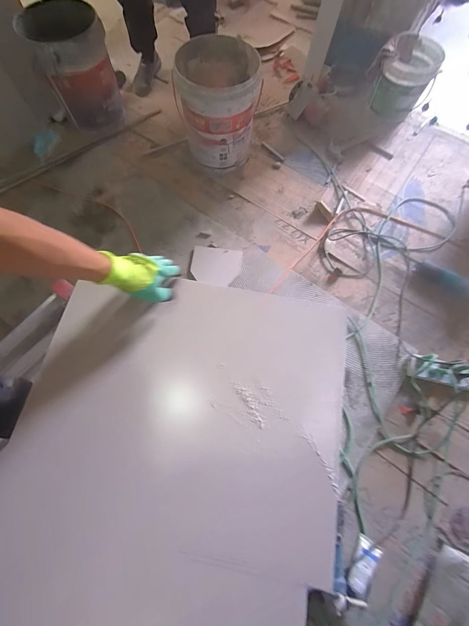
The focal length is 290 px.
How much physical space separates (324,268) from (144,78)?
1.167 m

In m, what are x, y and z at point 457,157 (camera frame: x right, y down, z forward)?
(0.938, -0.653, 1.199)

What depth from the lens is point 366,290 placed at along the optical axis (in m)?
1.032

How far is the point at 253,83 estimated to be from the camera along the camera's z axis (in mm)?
894

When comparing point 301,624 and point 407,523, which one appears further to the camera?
point 407,523

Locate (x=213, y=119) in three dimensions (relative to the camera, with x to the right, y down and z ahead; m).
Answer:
(-0.071, -0.660, 0.972)

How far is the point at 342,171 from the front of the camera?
3.922 ft

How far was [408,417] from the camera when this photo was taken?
2.899 feet

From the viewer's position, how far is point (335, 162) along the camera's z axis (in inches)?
47.62

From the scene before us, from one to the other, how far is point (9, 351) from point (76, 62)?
99.7cm

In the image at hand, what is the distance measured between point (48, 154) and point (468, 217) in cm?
170.4

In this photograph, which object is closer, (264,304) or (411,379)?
(264,304)

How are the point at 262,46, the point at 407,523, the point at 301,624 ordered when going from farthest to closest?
the point at 262,46, the point at 407,523, the point at 301,624

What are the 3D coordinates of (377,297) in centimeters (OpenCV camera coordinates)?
(51.3, -5.7, 102.1)

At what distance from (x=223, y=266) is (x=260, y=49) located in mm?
1126

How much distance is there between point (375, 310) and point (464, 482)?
550 mm

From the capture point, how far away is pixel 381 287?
1.029 m

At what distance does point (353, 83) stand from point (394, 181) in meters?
0.526

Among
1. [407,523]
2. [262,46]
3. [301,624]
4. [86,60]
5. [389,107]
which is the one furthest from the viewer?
[262,46]

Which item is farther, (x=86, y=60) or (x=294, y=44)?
(x=294, y=44)

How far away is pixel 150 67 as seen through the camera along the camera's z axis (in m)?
1.249

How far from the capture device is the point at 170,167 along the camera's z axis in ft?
4.074

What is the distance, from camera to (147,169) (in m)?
1.223
